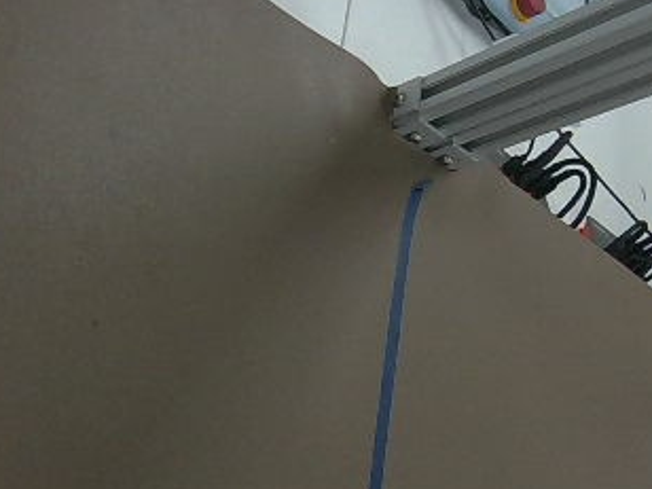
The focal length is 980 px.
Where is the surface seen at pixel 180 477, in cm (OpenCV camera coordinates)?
(-6.7, 10.8, 45.6)

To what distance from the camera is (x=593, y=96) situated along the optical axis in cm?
56.3

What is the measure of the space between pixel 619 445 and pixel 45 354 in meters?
0.476

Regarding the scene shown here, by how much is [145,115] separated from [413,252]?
0.664ft

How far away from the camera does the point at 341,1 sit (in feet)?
2.609

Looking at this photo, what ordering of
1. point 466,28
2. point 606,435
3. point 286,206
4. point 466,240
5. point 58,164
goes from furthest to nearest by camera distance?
1. point 466,28
2. point 606,435
3. point 466,240
4. point 286,206
5. point 58,164

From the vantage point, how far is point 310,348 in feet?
1.752

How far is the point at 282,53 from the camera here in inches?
22.54

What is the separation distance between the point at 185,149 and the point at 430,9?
1.443ft

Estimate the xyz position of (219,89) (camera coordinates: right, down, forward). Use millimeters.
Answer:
(-57, -83, 531)

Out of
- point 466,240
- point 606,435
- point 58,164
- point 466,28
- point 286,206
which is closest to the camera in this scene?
point 58,164

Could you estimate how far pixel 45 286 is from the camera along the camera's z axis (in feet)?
1.414

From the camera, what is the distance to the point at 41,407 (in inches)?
16.38

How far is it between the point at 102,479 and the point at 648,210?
0.816 m

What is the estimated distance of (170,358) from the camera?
46.8 centimetres

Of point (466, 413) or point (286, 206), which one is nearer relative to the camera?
point (286, 206)

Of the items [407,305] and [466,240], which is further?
[466,240]

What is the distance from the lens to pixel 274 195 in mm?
542

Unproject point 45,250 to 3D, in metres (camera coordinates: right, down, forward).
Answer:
(-0.123, 0.003, 0.435)

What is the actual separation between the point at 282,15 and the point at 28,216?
217 mm

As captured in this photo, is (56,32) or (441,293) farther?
(441,293)

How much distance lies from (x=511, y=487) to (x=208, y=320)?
10.10 inches

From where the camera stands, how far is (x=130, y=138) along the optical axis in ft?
1.579
